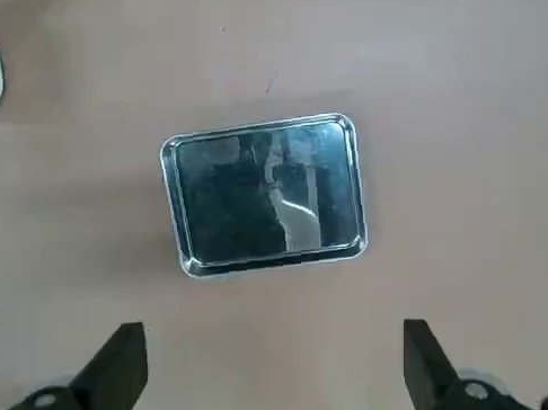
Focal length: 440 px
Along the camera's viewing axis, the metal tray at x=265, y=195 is 60.8 centimetres out.
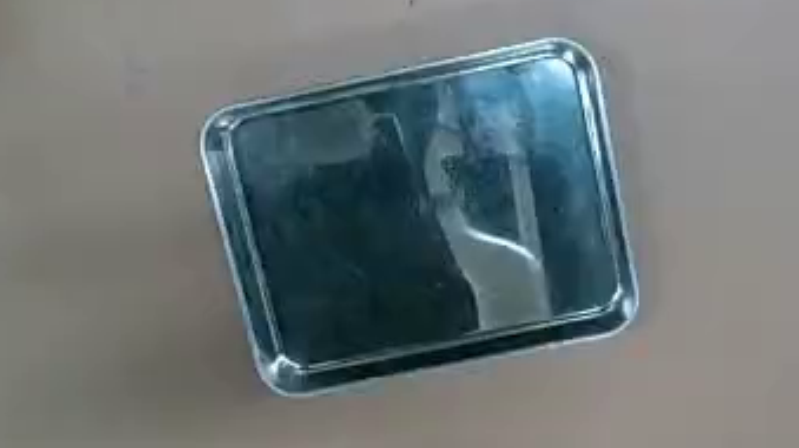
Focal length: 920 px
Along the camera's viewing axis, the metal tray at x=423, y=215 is 61.5 centimetres out.
